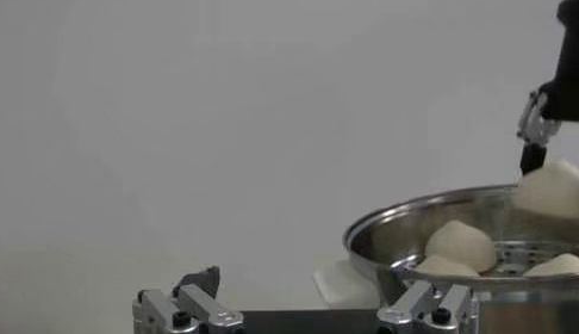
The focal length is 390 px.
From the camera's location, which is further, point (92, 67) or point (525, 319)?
point (92, 67)

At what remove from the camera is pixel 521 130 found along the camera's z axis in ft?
1.44

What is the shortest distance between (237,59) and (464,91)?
385mm

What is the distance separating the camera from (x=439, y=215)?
507 mm

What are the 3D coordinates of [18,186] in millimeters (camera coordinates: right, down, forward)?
(-446, 32, 625)

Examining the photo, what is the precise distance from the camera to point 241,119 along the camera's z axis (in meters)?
0.65

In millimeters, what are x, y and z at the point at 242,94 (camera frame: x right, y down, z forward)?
(-78, -117, 644)

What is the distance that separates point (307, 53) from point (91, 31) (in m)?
0.35

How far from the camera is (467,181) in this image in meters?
0.69

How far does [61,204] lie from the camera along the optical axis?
0.63 m

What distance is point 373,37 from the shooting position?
0.66 metres

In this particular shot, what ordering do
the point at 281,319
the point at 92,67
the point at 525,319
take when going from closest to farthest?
1. the point at 281,319
2. the point at 525,319
3. the point at 92,67

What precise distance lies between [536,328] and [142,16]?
64.1 centimetres

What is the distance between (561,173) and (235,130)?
1.463 ft

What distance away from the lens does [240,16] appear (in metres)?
0.64

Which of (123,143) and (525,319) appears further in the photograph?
(123,143)

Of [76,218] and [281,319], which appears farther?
[76,218]

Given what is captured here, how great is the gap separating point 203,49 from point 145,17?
10.2cm

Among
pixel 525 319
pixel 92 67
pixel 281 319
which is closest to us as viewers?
pixel 281 319

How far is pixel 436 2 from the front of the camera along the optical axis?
0.66 meters

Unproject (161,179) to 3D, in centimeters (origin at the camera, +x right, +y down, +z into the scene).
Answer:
(-21.3, 2.1, 64.3)

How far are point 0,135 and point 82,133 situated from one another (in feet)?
0.43

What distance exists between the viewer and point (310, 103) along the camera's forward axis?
655mm
